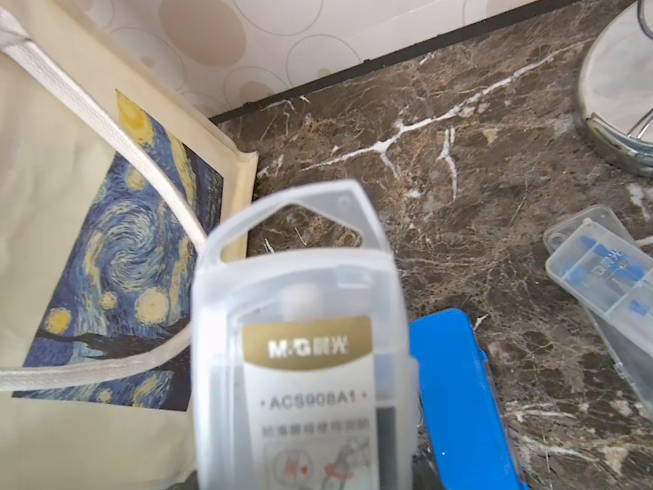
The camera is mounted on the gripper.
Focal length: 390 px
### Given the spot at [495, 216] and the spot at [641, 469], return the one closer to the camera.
the spot at [641, 469]

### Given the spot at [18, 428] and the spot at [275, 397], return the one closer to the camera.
the spot at [275, 397]

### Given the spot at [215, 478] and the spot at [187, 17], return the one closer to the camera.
the spot at [215, 478]

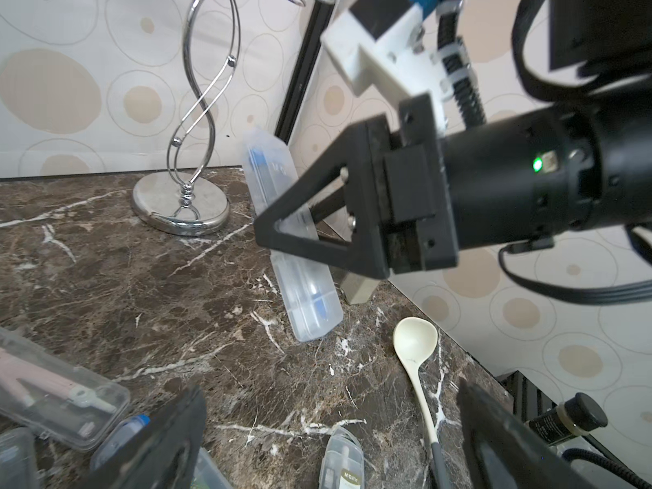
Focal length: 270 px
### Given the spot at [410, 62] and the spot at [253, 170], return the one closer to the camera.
the spot at [410, 62]

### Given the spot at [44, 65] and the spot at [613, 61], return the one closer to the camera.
the spot at [613, 61]

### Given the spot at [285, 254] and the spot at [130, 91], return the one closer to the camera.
the spot at [285, 254]

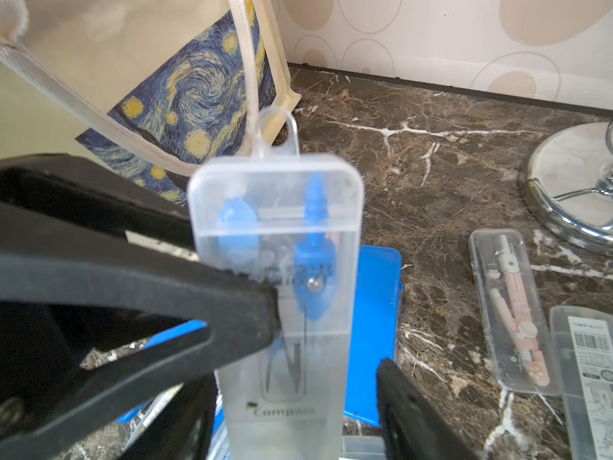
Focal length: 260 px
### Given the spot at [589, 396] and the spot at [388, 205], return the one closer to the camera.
the spot at [589, 396]

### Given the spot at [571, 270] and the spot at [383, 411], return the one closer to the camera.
the spot at [383, 411]

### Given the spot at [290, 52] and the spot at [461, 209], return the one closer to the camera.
the spot at [461, 209]

